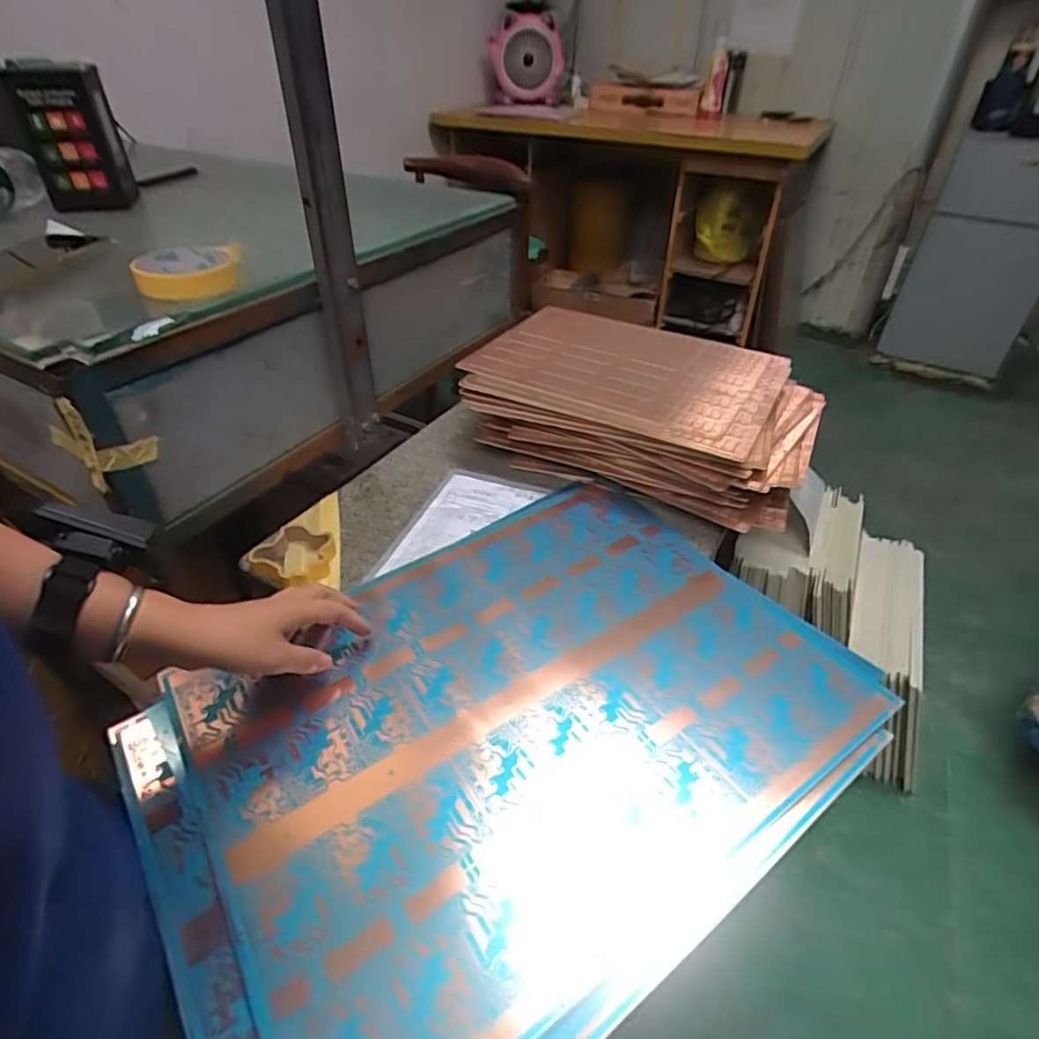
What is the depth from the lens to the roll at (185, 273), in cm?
56.0
